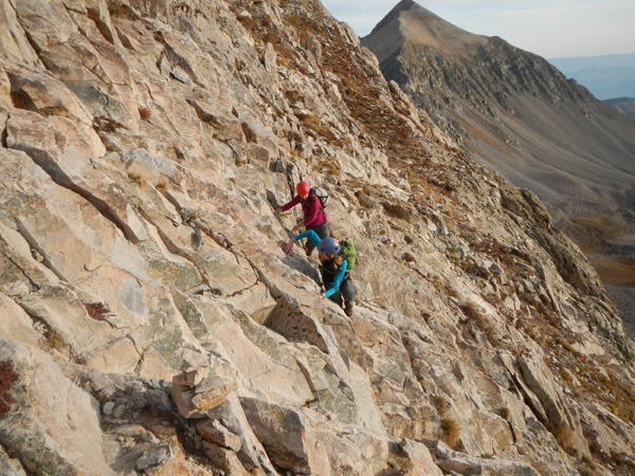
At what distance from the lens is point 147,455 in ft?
15.8

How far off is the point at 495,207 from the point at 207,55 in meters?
32.7

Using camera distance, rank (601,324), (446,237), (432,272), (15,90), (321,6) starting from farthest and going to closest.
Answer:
(321,6), (601,324), (446,237), (432,272), (15,90)

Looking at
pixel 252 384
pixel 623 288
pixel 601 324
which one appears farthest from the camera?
pixel 623 288

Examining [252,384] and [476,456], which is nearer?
[252,384]

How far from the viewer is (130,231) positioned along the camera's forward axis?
8784 mm

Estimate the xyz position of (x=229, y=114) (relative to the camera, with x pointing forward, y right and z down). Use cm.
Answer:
(1843, -429, -599)

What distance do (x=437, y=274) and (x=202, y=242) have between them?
1621 cm

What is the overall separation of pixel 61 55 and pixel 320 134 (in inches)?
767

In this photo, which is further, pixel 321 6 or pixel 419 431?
pixel 321 6

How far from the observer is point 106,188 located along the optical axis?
8.83 meters

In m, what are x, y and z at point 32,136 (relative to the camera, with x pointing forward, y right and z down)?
(8.42, -6.33, -2.24)

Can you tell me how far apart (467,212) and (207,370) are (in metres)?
33.3

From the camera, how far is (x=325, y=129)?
100.0 feet

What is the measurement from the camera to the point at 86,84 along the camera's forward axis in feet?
39.4

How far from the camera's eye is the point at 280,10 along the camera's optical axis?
48.0 m

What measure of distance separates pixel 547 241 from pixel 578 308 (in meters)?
10.0

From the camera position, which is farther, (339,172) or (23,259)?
(339,172)

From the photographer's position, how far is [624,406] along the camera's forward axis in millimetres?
24586

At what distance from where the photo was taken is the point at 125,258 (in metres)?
8.29

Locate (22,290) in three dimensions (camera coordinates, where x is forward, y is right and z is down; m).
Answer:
(6.05, -4.69, 0.83)

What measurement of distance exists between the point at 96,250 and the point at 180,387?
3751 millimetres

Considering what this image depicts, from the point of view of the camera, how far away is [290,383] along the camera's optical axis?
28.6 ft
